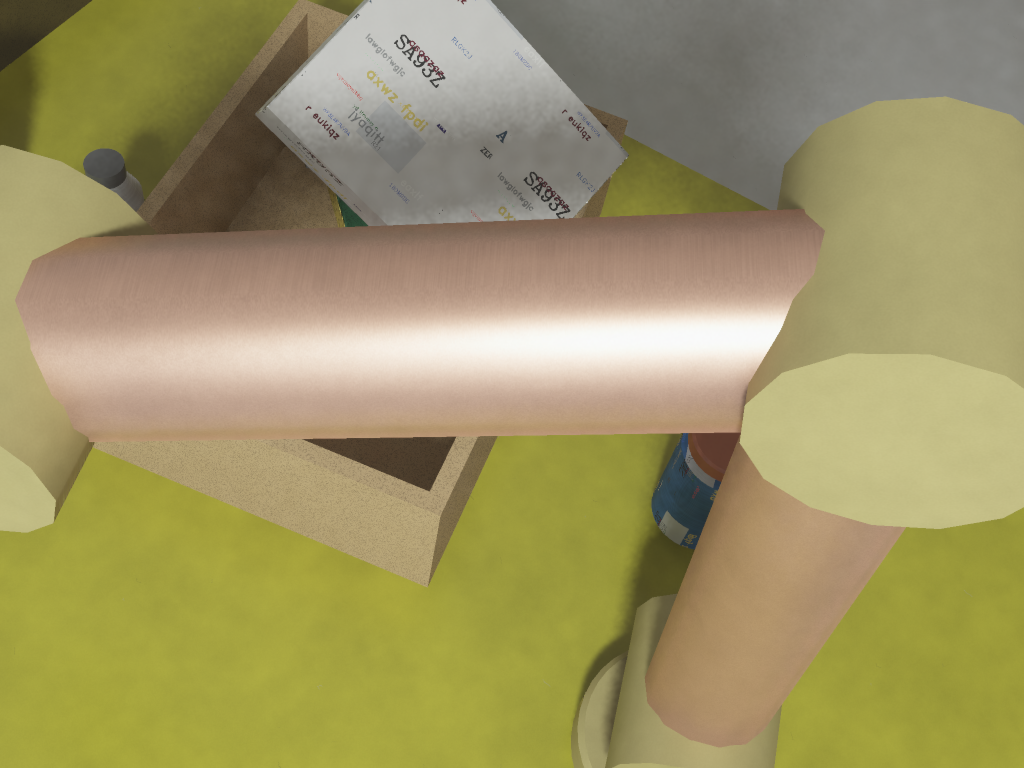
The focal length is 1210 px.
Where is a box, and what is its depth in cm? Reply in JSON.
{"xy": [441, 119], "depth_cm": 86.6}
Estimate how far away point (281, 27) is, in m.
1.010
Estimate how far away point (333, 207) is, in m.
1.058
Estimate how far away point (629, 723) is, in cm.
73.2
